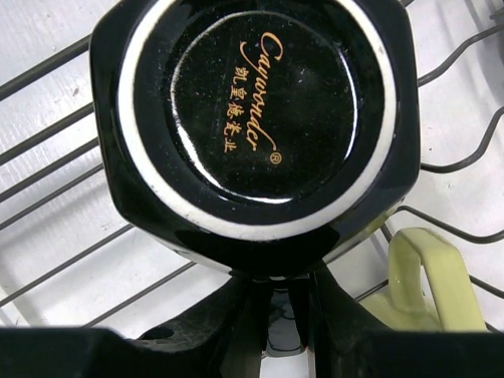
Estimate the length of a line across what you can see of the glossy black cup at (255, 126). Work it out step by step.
Real span ≈ 5.7 cm
Endpoints: (98, 126), (418, 126)
Apparent span = 418 - 98 = 320 px
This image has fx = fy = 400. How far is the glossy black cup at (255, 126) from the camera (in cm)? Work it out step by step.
Distance from the camera = focal length × real span / apparent span = 400 × 5.7 / 320 = 7.1 cm
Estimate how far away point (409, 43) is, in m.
0.071
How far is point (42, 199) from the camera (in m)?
0.200
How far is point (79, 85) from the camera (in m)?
0.197
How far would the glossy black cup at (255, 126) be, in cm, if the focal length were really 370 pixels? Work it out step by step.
Distance from the camera = focal length × real span / apparent span = 370 × 5.7 / 320 = 6.6 cm
